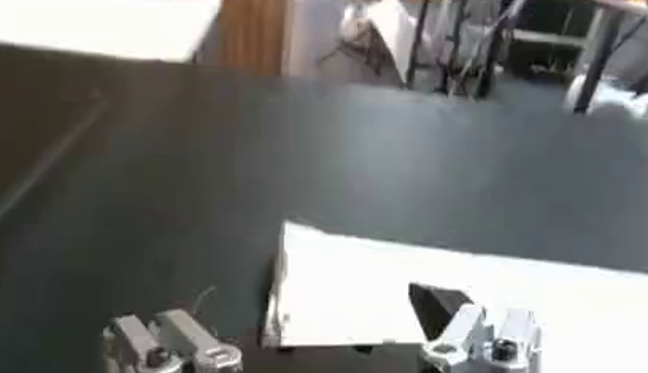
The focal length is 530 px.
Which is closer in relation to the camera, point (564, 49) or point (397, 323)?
point (397, 323)

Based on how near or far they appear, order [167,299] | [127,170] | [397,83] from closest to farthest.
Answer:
[167,299] → [127,170] → [397,83]

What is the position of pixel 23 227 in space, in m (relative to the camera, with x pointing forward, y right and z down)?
(0.283, -0.169, 0.023)

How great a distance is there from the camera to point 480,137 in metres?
0.497

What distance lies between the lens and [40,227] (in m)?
0.285

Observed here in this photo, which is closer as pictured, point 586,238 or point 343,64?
point 586,238

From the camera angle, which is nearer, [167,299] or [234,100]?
[167,299]

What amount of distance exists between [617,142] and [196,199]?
428 mm

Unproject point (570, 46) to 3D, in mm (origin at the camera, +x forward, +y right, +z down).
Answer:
(3848, 1768, -1007)

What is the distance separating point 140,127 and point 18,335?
223 millimetres

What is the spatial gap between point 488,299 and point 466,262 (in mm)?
32

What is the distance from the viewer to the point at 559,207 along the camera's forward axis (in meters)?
0.402

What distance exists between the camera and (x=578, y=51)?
3.852 m

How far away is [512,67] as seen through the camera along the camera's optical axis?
399.3 cm

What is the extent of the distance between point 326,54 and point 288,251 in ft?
11.569

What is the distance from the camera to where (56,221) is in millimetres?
292

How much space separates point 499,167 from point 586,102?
2.284m

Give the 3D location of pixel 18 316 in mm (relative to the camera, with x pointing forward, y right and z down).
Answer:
(229, -138, 59)

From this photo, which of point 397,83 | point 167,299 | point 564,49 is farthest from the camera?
point 564,49

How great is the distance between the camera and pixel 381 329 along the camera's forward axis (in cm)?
25.5

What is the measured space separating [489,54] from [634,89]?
1.096m

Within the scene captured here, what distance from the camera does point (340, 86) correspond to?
56.6 cm

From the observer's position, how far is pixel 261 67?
1.041m
